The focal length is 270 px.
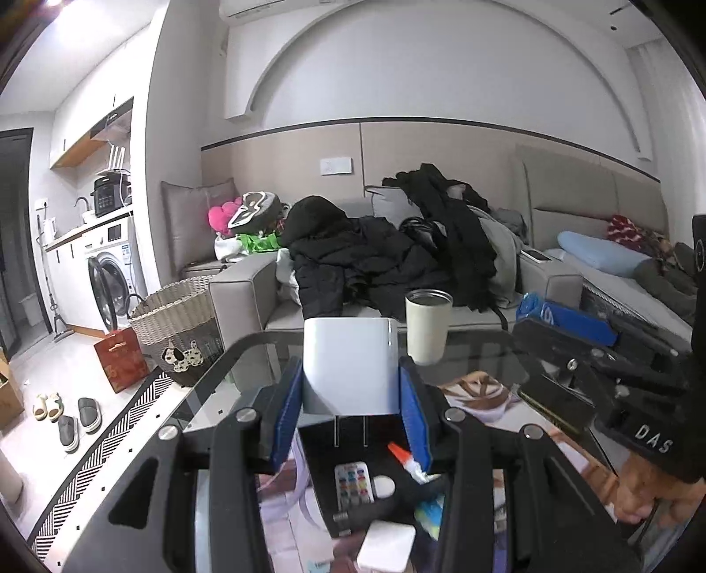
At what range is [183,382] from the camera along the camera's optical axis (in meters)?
1.033

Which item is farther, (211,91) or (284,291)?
(211,91)

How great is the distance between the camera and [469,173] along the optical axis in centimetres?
132.4

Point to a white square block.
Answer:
(388, 547)

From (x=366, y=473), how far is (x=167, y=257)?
1.428 m

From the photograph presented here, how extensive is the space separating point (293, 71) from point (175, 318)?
1.549m

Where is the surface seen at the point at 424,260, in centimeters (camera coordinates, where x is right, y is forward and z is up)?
(25.1, 91.1, 11.1)

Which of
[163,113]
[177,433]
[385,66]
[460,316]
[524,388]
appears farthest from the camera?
[385,66]

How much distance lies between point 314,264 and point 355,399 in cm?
98.0

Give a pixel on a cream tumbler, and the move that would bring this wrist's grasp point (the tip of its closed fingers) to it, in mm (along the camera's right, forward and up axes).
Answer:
(427,326), offset (132, 329, -25)

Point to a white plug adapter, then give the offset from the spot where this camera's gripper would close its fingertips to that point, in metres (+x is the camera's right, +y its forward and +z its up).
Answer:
(351,366), offset (0.000, -0.020, 0.004)

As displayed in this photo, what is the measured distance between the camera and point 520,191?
3.984ft

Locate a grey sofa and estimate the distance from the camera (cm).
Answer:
[247,291], 84.0 cm

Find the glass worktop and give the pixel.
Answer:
(247, 366)

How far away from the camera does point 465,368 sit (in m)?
0.471

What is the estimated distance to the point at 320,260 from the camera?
1.072 m

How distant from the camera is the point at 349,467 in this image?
28.1cm

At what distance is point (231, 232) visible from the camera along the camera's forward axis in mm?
1229

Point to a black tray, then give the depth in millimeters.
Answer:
(380, 503), 188 millimeters

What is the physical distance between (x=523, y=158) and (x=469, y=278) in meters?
0.955

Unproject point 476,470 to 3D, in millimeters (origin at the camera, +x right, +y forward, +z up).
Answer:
(33, 55, -48)

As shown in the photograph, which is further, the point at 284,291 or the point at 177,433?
the point at 284,291

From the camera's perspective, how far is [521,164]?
1160 mm
